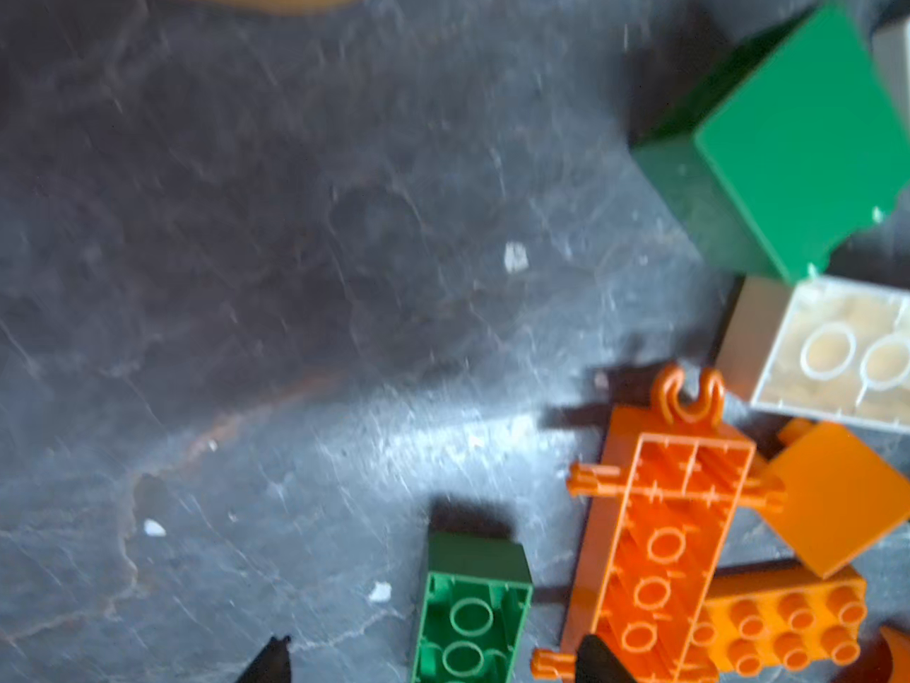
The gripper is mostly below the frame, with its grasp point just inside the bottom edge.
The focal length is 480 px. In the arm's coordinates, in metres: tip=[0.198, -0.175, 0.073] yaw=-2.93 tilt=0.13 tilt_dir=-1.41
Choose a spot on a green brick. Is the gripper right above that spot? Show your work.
Green brick: pixel (478, 588)
Where the gripper would land: (432, 488)
Offset right in the picture ≈ 0.014 m
Offset up in the picture ≈ -0.022 m
Picture right, in the arm's axes = (cos(yaw), sin(yaw)) = (cos(-2.93), sin(-2.93)) = (-0.978, -0.210)
Picture up, in the arm's axes = (-sin(yaw), cos(yaw)) = (0.210, -0.978)
Move = offset right × picture right + offset up × picture up = 0.014 × (-0.978, -0.210) + (-0.022) × (0.210, -0.978) = (-0.018, 0.019) m
Target = tip + move = (0.198, -0.175) + (-0.018, 0.019) = (0.180, -0.156) m
Length of the move = √((-0.018)² + 0.019²) = 0.026 m
Lined up (within 0.02 m)? 0.026 ≥ 0.02, so no
